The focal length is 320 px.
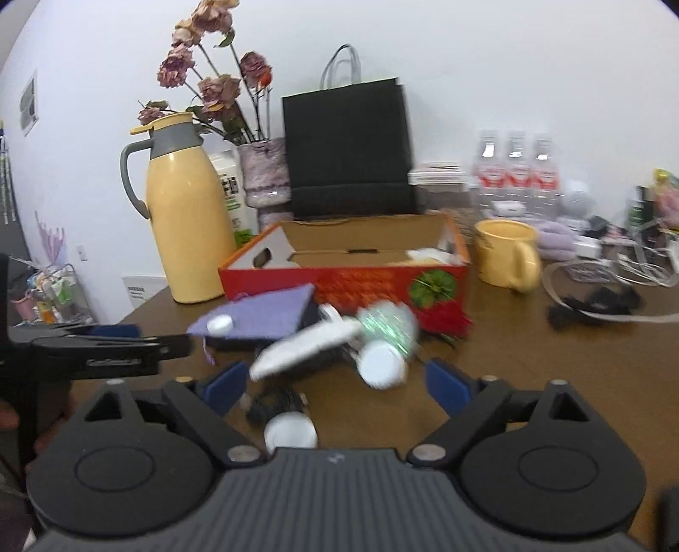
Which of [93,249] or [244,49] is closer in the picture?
[244,49]

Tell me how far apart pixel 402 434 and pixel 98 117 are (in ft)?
4.544

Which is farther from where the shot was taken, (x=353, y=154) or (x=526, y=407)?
(x=353, y=154)

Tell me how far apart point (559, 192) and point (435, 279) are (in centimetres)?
41.6

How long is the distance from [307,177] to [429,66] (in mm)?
353

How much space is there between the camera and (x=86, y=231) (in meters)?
1.125

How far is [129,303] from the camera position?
4.008ft

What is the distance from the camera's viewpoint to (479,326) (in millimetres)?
340

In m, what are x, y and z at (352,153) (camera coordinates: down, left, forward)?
(-0.247, -0.025, 0.560)

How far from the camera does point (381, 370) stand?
10.70 inches

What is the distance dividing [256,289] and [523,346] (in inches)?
13.21

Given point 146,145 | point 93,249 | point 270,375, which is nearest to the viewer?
point 270,375

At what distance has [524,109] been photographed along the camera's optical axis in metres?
0.493

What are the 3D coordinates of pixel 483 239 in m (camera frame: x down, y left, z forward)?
(-0.064, -0.203, 0.411)

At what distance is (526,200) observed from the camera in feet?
1.764

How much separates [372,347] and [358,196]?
0.388m

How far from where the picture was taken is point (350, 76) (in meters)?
0.572

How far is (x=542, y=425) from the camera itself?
58 millimetres

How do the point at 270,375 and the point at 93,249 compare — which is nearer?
the point at 270,375

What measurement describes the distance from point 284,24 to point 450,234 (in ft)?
2.011

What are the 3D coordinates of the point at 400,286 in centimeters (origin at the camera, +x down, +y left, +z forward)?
(0.1, -7.1, 36.1)

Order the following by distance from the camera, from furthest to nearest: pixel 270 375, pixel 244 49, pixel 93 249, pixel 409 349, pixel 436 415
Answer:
pixel 93 249
pixel 244 49
pixel 270 375
pixel 409 349
pixel 436 415

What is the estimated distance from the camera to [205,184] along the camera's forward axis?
44.1cm
